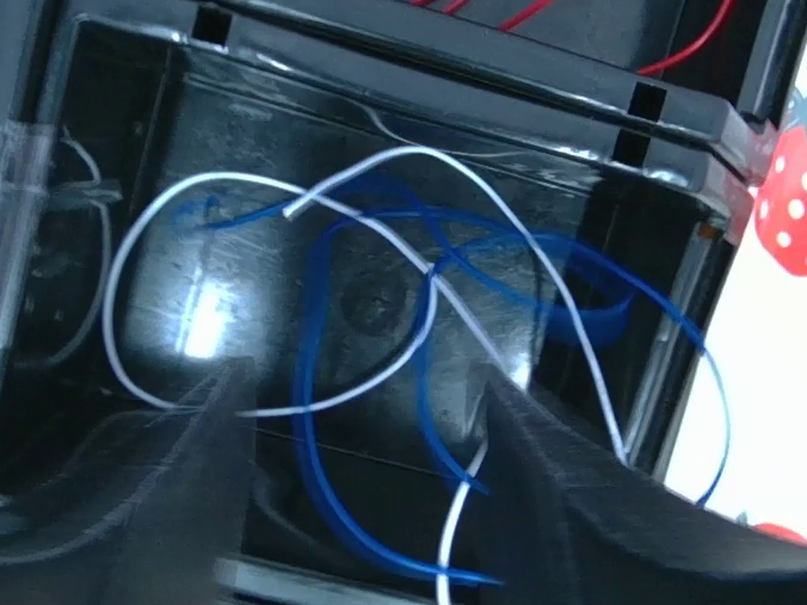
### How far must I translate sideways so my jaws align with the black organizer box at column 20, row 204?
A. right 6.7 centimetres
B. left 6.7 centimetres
B

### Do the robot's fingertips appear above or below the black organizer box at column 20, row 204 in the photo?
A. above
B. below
B

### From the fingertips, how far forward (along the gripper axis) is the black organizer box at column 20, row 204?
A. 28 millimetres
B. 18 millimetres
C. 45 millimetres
A

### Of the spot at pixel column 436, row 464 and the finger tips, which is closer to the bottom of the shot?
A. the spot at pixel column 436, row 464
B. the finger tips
A

